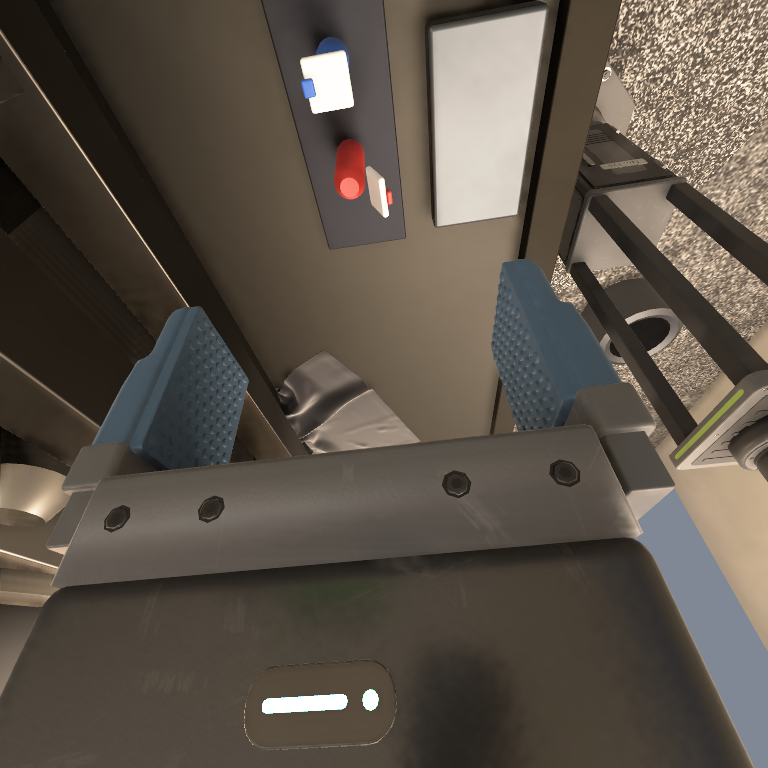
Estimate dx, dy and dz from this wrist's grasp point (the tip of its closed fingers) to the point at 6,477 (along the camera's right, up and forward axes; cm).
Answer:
(-23.2, -7.9, 10.7)

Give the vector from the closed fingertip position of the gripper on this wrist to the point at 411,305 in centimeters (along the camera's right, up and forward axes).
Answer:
(4.7, 8.8, 37.9)

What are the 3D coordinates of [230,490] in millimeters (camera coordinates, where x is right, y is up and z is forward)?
(-28, -19, 68)

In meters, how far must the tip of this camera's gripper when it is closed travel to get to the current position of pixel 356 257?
0.347

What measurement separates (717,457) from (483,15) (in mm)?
558

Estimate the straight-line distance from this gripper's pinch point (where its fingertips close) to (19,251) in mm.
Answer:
221

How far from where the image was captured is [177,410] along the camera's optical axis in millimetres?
101

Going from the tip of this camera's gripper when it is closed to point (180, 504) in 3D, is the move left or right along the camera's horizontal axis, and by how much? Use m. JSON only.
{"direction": "left", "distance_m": 0.028}

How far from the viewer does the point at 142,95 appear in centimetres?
32.0

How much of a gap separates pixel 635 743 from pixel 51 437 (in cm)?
33.5

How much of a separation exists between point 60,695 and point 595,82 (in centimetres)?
45.2

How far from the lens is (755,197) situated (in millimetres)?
1151

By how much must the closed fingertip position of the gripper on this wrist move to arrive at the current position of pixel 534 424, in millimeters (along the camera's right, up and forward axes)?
(49, -30, -32)

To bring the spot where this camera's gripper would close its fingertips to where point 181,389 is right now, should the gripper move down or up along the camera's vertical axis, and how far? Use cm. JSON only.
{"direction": "down", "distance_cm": 2.1}

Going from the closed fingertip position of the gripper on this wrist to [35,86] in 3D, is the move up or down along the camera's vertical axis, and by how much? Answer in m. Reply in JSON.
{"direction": "up", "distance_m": 0.169}

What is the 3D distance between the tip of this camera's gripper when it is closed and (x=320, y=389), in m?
0.518

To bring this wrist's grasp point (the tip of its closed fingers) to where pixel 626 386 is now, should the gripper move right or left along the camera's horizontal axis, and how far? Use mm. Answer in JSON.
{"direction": "right", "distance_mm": 59}

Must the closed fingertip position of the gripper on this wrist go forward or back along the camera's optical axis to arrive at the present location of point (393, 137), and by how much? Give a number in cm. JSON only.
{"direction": "forward", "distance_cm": 21.5}

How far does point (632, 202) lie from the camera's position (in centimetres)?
67.7

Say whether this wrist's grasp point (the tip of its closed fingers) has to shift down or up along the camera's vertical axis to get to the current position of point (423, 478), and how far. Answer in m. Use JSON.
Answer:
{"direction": "down", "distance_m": 0.036}
